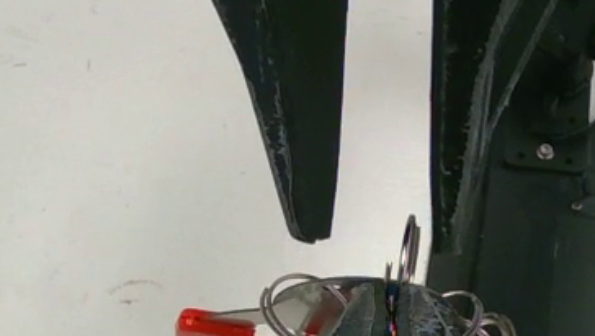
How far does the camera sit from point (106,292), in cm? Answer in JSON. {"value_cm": 59.6}
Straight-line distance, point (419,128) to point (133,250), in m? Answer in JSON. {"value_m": 0.262}
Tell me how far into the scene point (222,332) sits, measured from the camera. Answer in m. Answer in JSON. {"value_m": 0.195}
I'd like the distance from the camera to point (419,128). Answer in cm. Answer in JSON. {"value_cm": 61.5}
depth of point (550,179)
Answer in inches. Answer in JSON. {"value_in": 22.3}
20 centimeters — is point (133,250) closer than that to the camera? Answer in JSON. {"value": false}
